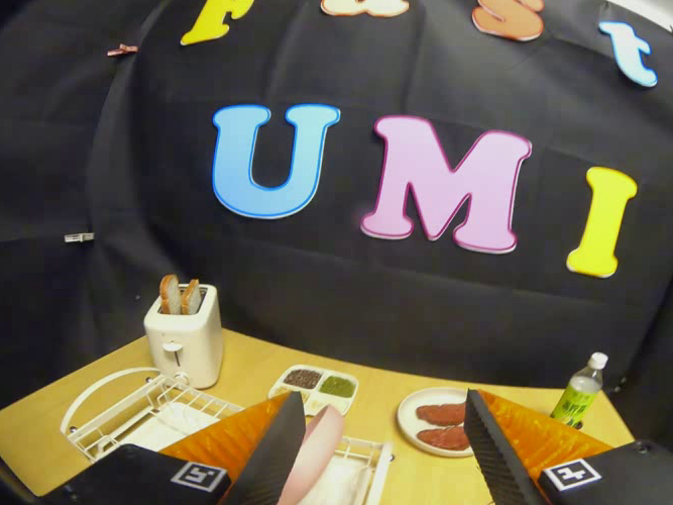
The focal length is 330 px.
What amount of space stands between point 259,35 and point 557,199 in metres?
0.895

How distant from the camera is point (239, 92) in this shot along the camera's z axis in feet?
2.403

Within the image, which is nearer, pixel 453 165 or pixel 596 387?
pixel 596 387

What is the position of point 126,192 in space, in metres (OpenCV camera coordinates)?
(-0.654, -0.210, 0.853)

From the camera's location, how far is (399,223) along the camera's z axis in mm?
713

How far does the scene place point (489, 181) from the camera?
0.650 meters

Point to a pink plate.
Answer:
(313,456)

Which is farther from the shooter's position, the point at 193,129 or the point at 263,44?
the point at 193,129

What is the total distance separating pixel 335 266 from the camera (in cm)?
76.5

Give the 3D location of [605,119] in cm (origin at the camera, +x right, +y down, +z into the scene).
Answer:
(63.2, -38.9, 54.2)

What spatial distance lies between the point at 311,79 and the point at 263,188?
1.053 ft

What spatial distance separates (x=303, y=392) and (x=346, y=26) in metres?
0.939

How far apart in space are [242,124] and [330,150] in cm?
24.7

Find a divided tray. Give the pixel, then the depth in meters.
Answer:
(315, 387), 0.591 meters

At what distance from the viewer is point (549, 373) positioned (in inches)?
27.19

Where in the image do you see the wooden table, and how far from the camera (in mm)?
(424,501), 316 mm

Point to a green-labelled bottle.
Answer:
[578, 392]

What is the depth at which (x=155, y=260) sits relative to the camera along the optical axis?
89.7 cm

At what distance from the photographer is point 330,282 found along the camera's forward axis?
776 mm

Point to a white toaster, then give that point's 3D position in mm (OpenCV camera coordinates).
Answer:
(184,344), at (-265, 174, 502)

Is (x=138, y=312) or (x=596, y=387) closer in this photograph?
(x=596, y=387)

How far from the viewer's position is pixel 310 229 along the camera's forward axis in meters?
0.762
